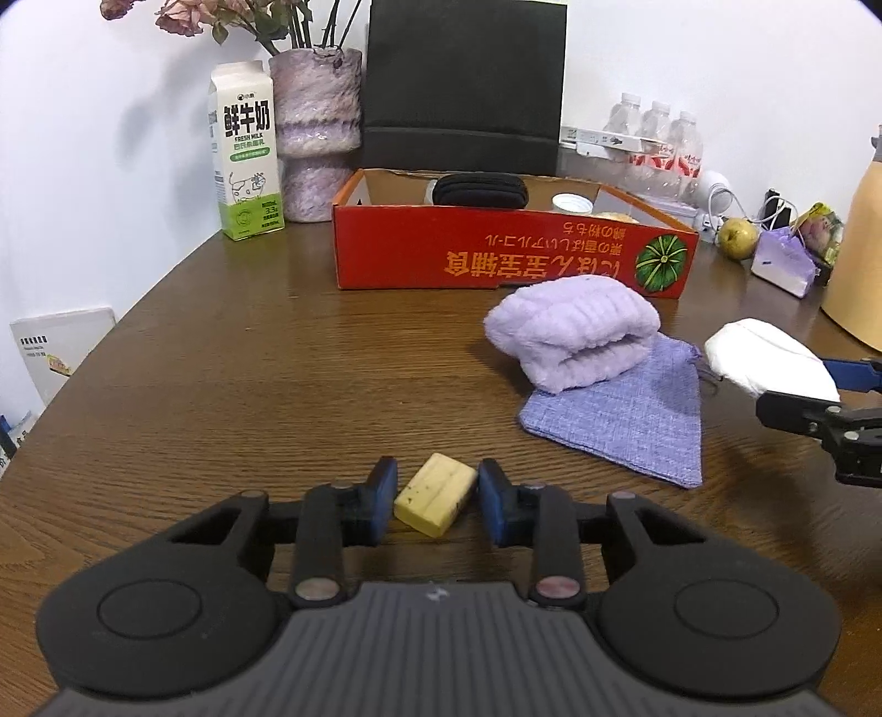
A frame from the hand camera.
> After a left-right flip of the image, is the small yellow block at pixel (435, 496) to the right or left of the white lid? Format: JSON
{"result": "right"}
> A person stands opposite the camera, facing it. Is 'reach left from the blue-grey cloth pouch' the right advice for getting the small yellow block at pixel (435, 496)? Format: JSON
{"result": "no"}
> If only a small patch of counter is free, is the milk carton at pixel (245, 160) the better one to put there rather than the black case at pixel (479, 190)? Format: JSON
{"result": "no"}
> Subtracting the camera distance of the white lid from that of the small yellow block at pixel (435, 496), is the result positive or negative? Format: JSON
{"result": "negative"}
